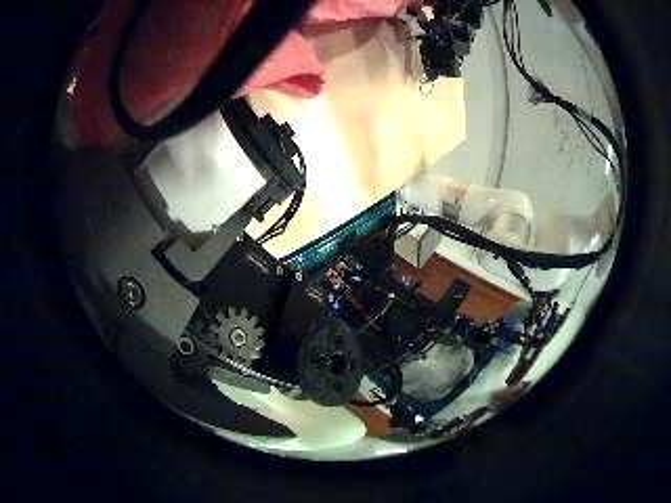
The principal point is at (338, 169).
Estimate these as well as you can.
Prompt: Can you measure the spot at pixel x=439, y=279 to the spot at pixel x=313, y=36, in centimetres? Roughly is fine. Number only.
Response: 167

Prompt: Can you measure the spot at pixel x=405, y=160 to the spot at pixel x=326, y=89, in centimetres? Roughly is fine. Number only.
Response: 22

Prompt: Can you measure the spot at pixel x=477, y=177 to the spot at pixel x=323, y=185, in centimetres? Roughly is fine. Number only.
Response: 117

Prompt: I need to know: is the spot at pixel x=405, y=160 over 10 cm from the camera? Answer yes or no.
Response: Yes.

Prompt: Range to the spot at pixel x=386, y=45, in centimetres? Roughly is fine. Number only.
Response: 23

